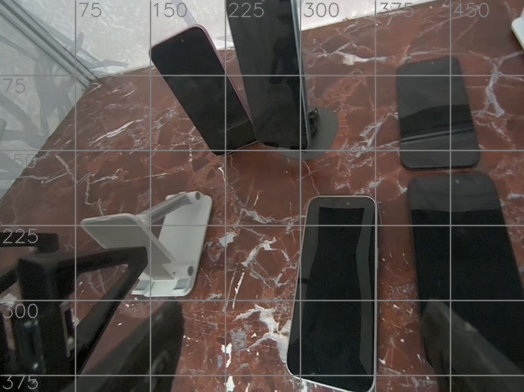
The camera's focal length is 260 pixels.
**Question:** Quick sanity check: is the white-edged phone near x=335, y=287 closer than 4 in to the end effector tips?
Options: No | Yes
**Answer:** No

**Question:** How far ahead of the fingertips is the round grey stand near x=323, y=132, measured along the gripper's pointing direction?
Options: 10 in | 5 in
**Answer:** 10 in

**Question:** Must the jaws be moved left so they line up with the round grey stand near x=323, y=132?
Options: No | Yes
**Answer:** No

